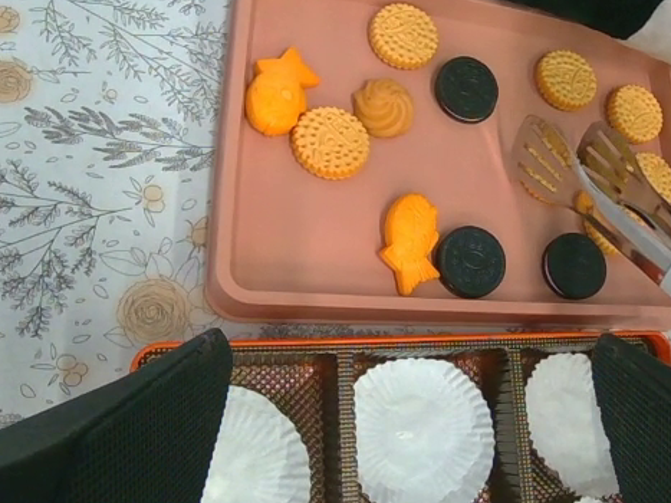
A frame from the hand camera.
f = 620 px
1. Suppose the picture is rotated 270 degrees counterclockwise. Is the orange cookie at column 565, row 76 then in the top or bottom half?
bottom
2. Is the orange cookie neither left of the centre nor in the exact middle of the photo?
yes
